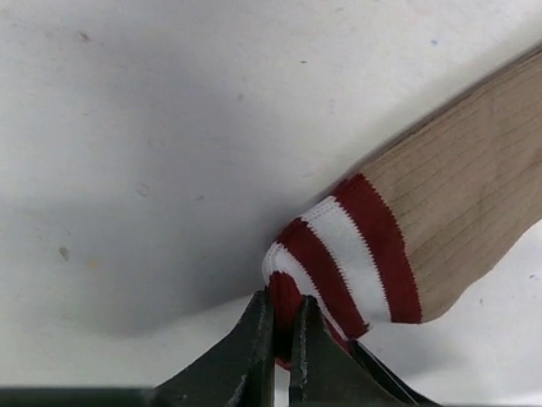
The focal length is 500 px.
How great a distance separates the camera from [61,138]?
10.7 cm

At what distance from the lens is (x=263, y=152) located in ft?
0.42

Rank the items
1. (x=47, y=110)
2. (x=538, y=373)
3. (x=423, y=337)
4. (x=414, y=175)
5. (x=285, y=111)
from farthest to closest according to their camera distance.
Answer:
1. (x=538, y=373)
2. (x=423, y=337)
3. (x=414, y=175)
4. (x=285, y=111)
5. (x=47, y=110)

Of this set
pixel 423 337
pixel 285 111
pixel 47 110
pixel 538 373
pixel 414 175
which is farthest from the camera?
pixel 538 373

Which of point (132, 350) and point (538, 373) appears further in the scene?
point (538, 373)

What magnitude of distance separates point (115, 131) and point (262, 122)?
0.111ft

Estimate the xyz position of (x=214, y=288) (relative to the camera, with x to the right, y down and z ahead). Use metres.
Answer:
(-0.017, 0.025, 0.149)

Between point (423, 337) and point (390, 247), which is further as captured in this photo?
point (423, 337)

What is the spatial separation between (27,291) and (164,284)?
3.4cm

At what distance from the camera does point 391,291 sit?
16.9 cm

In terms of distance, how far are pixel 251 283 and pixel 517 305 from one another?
162 mm

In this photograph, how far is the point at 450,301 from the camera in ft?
0.61

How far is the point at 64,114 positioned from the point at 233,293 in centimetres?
7.3

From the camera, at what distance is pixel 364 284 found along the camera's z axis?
0.533 ft

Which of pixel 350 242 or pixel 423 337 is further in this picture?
pixel 423 337

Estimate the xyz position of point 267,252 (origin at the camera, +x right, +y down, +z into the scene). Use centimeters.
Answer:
(-0.1, 1.5, 14.8)

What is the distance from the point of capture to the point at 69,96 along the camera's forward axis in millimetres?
103

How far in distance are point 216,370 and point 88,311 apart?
62mm

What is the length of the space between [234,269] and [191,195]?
31mm

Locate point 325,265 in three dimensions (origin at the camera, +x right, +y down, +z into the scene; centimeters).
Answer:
(1.7, 1.9, 15.2)

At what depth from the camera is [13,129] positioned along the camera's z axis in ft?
0.34

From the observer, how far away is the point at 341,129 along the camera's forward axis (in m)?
0.13

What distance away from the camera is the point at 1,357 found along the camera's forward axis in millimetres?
132
